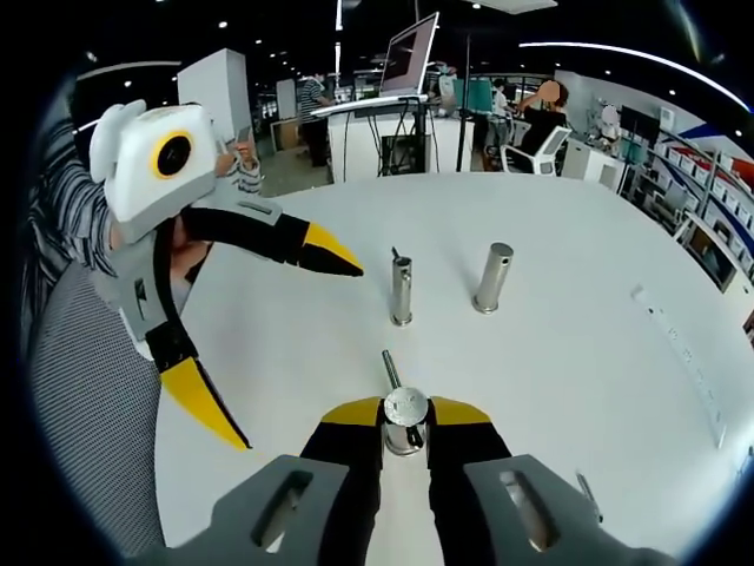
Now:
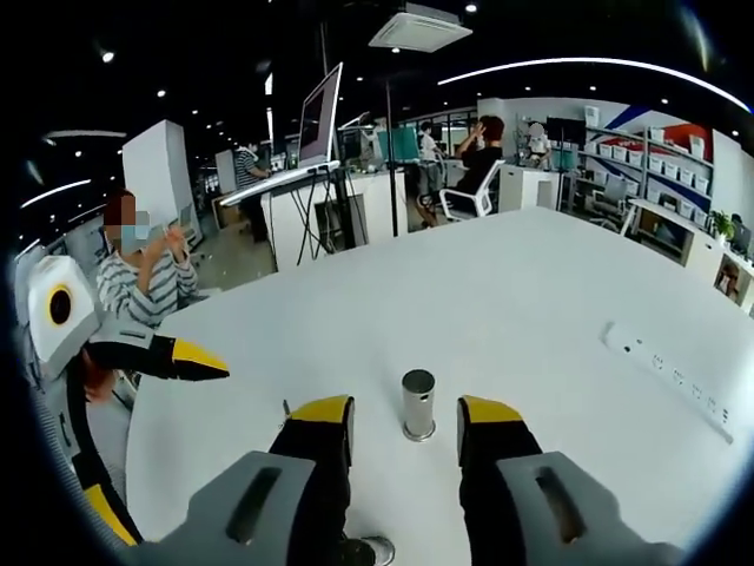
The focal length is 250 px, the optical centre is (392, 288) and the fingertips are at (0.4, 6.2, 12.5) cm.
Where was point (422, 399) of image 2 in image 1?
[503, 262]
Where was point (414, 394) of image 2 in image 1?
[498, 256]
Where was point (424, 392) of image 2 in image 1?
[506, 255]
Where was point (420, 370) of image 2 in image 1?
[502, 244]
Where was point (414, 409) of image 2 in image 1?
[491, 277]
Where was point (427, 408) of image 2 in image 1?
[500, 280]
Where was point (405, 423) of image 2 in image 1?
[475, 296]
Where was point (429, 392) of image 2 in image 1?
[509, 257]
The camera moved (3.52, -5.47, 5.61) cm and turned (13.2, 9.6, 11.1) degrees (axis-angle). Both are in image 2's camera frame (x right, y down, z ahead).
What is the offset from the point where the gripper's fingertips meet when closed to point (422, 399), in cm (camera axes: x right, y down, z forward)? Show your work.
In image 1: (503, 262)
Lens distortion: too large to triangulate
Depth by eye ≈ 13.4 cm
Right of the camera ≈ 1.7 cm
Down from the camera ≈ 6.4 cm
Offset = (right, down, depth) - fingertips = (1.7, 6.4, 13.4) - (0.4, 6.2, 12.5) = (1.3, 0.2, 0.9) cm
If I closed now, would that point be between the fingertips? maybe
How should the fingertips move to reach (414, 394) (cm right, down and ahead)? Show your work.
In image 1: (498, 256)
Lens distortion: too large to triangulate
Depth by eye ≈ 13.3 cm
Right of the camera ≈ 1.2 cm
Down from the camera ≈ 6.0 cm
Offset = (right, down, depth) - fingertips = (1.2, 6.0, 13.3) - (0.4, 6.2, 12.5) = (0.8, -0.2, 0.8) cm
If I closed now, would that point be between the fingertips? maybe
